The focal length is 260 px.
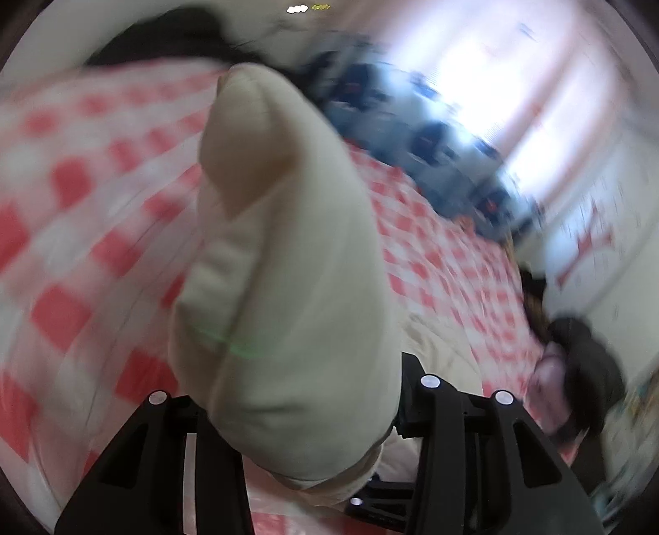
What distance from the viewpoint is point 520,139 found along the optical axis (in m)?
0.852

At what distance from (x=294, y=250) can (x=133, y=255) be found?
0.259 m

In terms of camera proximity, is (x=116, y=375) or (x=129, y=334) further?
(x=129, y=334)

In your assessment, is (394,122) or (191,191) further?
(394,122)

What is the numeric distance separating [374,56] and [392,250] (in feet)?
2.436

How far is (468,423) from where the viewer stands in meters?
0.064

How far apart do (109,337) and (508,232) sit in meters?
1.605

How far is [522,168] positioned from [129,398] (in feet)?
4.988

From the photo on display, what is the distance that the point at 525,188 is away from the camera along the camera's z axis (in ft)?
3.390

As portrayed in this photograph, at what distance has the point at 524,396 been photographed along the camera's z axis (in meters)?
0.442

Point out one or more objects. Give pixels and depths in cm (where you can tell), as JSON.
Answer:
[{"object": "red-and-white checked bedspread", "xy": [72, 228]}, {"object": "cream quilted padded garment", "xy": [285, 287], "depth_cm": 5.1}]

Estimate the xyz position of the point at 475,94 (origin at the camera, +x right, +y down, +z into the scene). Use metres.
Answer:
(0.610, -0.720, 0.766)

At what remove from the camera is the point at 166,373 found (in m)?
0.164

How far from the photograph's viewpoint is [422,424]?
67mm

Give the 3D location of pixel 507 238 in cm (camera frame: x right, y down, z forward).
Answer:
(99.3, -16.4, 118.8)

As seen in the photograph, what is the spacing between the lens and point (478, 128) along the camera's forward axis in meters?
0.865

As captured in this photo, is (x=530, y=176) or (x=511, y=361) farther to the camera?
(x=530, y=176)

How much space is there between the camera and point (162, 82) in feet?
1.097
